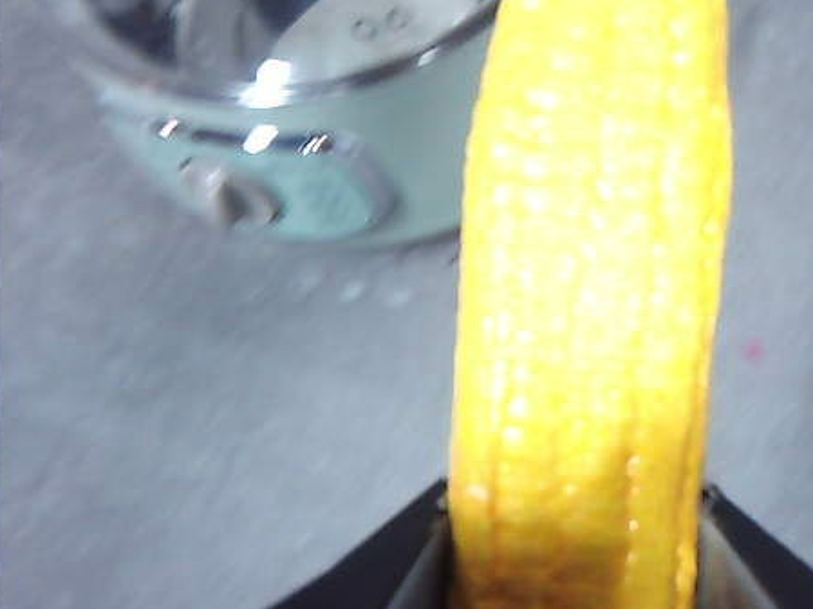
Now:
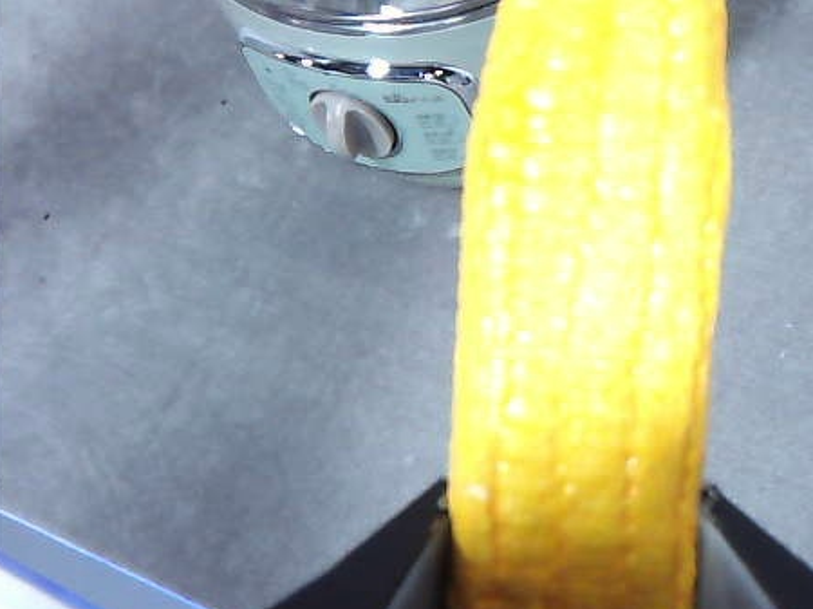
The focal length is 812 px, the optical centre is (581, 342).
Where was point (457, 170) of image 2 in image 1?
[347, 236]
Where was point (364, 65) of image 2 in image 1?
[242, 135]
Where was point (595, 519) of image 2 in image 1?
moved
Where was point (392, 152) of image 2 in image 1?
[274, 220]
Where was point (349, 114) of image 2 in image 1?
[226, 183]
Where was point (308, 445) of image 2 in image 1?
[193, 526]
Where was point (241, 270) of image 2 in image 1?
[115, 337]
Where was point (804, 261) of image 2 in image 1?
hidden
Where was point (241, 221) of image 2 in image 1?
[114, 284]
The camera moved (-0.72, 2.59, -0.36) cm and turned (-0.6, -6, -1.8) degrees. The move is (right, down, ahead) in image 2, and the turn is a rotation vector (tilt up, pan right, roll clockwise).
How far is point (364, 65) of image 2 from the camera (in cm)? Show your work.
Match in image 1: (242, 135)
Lens distortion: small
Without the rotation = (242, 135) rotated by (0.6, 6, 1.8) degrees = (344, 125)
Parallax in y = 125 − 65 = 60 px
Pixels from centre = 125 − 342 = -217 px
Depth = (focal length × move down − pixels from centre × move ahead) ÷ parallax = (812 × 2.59 − (-217) × (-0.36)) ÷ 60 = (2103.08 − 78.12) ÷ 60 = 2024.96 ÷ 60 = 33.7 cm
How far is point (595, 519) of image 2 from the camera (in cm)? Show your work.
Match in image 1: it moved, so can't triangulate
Depth by eye ≈ 10.8 cm
